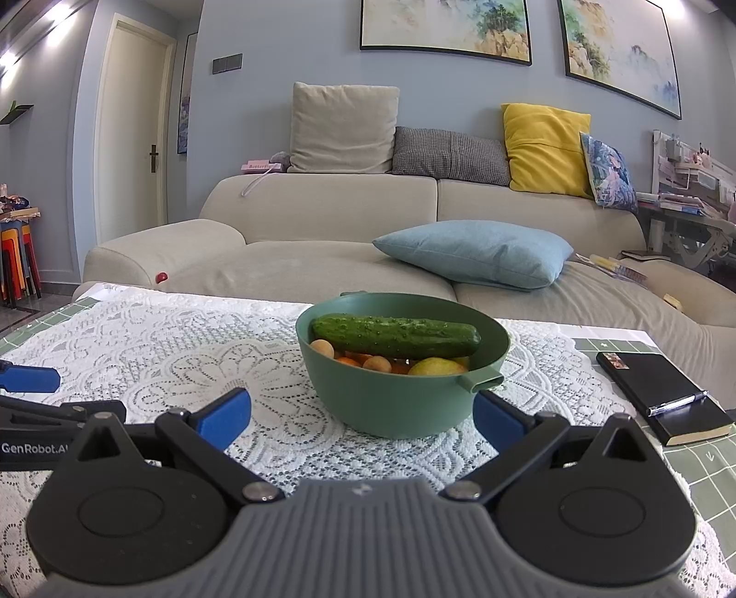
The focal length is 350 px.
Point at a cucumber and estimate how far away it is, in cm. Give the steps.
Location: (374, 335)
Opposite edges: (312, 332), (479, 343)
Size in pixels = √((479 - 312)² + (343 - 332)²) = 167 px
True size ≈ 15.9 cm
Depth = focal length · true size / size in pixels = 350 · 15.9 / 167 = 33.3 cm
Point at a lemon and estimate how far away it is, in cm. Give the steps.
Location: (433, 366)
Opposite edges: (412, 366), (464, 366)
Size in pixels = 464 - 412 = 52 px
True size ≈ 4.5 cm
Depth = focal length · true size / size in pixels = 350 · 4.5 / 52 = 30.3 cm
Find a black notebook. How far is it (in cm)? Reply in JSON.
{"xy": [647, 378], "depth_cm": 33.7}
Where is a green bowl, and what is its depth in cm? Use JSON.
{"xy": [389, 405], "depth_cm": 24.4}
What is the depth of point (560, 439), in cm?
7.3
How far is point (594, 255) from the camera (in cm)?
106.8
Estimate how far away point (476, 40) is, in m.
1.14
